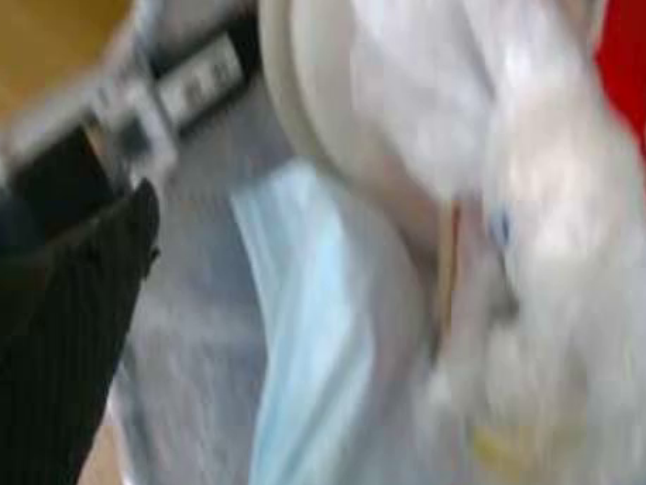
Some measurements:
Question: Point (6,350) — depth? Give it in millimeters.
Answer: Somewhere near 83 mm.

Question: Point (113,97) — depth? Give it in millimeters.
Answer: Somewhere near 174 mm.

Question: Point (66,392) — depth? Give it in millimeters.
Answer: Somewhere near 96 mm.

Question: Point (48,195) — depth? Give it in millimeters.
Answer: Somewhere near 180 mm.

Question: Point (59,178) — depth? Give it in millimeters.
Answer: Somewhere near 180 mm.

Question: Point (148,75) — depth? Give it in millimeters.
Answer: Somewhere near 170 mm.

